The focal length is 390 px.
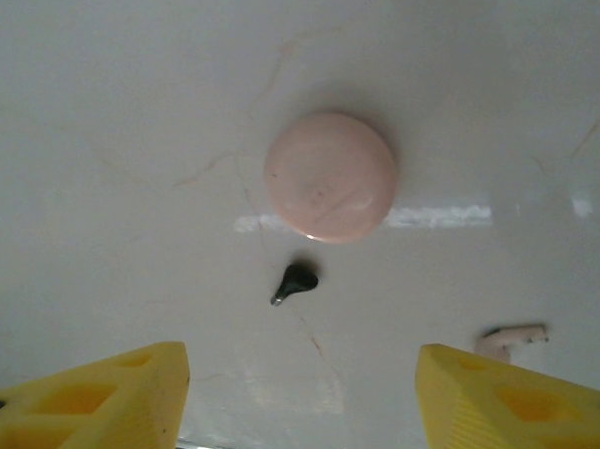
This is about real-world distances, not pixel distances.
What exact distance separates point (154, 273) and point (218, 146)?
94mm

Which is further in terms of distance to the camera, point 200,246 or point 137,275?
point 137,275

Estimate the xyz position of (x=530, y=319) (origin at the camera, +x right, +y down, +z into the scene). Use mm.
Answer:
(97, 40, 165)

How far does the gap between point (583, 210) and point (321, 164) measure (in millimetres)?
93

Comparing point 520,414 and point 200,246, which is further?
point 200,246

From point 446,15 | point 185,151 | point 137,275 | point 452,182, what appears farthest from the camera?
point 137,275

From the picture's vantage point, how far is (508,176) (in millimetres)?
138

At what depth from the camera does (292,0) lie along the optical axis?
12.9cm

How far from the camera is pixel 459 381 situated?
7.1 cm

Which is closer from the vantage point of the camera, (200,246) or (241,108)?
(241,108)

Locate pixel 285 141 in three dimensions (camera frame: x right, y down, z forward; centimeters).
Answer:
(-0.6, -3.2, 15.0)

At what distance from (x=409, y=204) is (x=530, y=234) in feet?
0.15

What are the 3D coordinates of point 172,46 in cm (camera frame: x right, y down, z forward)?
(-4.9, -6.9, 14.9)

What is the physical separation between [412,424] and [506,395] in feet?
0.57

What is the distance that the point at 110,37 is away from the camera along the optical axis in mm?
155

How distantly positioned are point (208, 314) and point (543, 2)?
0.662 feet

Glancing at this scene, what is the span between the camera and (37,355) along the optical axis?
317 millimetres

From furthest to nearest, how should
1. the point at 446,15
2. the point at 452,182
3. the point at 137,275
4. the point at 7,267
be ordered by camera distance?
the point at 7,267, the point at 137,275, the point at 452,182, the point at 446,15

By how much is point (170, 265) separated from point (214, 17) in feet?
0.42

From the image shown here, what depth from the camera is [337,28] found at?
0.13 metres

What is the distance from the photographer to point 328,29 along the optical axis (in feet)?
0.43

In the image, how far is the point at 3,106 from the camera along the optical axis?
189 millimetres

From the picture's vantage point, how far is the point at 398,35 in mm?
126
